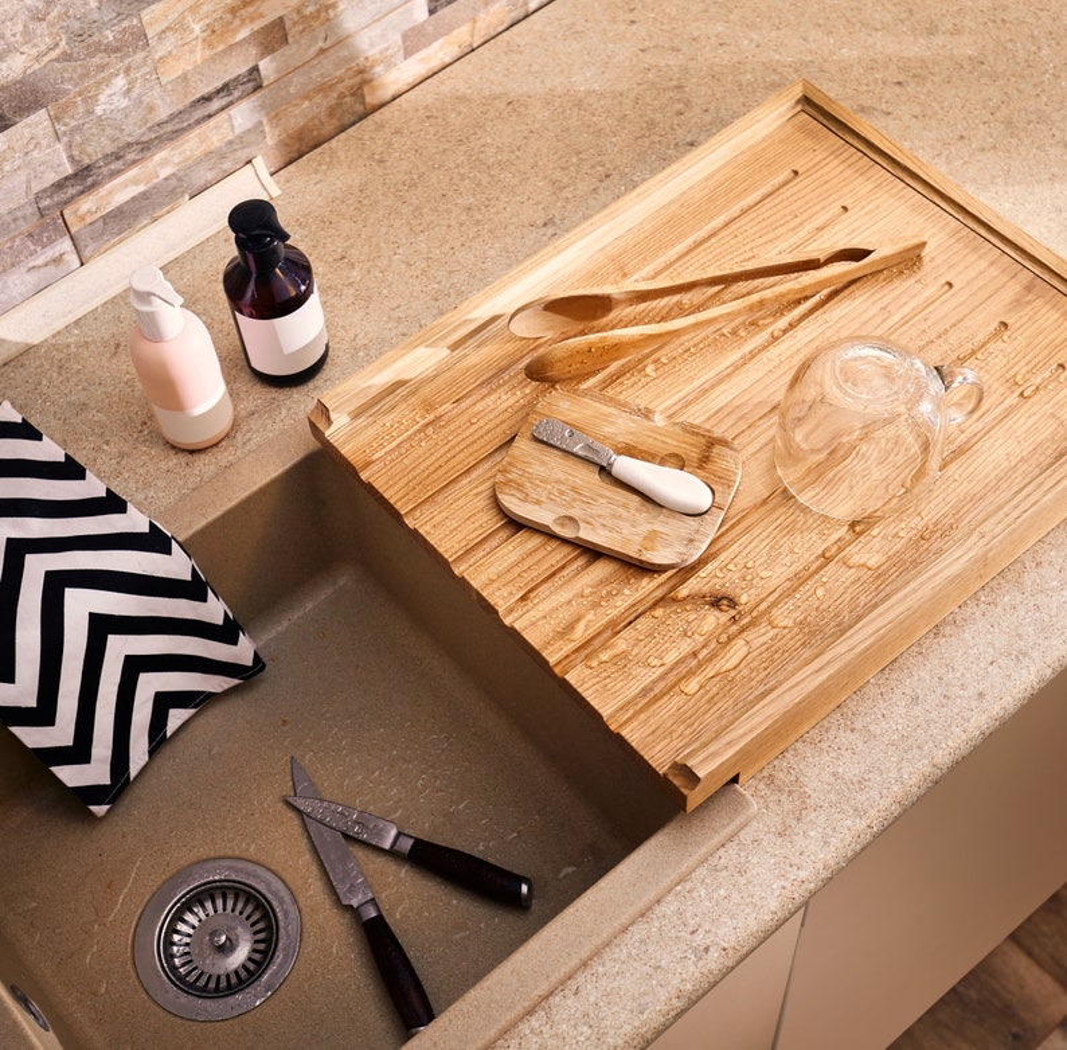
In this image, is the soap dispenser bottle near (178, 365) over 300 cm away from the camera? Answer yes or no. No.
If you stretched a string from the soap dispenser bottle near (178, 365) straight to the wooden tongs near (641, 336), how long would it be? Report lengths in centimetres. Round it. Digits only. 30
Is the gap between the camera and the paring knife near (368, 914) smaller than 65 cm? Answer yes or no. No.
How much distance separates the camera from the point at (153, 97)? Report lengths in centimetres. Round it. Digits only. 138
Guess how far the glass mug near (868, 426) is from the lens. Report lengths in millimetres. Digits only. 1269
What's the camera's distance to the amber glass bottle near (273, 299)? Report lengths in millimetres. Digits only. 1313
